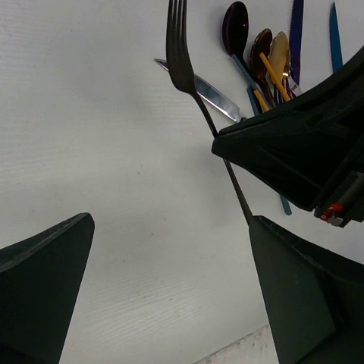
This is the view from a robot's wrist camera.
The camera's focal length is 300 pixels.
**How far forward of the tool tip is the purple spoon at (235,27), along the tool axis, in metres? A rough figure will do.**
Something like 0.23 metres.

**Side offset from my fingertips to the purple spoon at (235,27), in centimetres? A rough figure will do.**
It's 6 centimetres to the right.

